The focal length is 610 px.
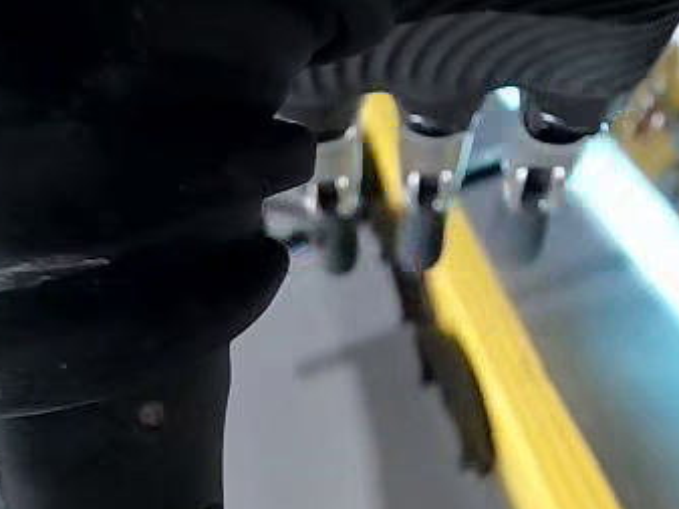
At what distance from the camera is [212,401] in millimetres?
68

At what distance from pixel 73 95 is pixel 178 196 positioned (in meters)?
0.012

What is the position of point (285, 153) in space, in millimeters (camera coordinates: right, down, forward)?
(-6, -11, 72)

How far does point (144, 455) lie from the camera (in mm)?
61

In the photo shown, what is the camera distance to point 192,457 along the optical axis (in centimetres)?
6.6

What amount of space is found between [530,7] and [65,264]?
6.6cm

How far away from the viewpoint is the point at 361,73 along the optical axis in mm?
91

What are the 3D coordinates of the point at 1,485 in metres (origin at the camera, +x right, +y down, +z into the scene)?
(-0.033, 0.022, 0.057)

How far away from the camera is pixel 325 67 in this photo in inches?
3.41

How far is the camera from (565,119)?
11.9cm

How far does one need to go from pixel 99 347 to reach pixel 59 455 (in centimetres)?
1.3

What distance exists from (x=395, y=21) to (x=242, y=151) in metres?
0.026

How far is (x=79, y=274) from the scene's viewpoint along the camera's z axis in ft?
0.185

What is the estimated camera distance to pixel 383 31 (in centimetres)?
7.2

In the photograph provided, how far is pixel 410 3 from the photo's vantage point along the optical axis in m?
0.075

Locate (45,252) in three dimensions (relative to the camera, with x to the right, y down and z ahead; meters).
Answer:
(-0.025, 0.000, 0.052)
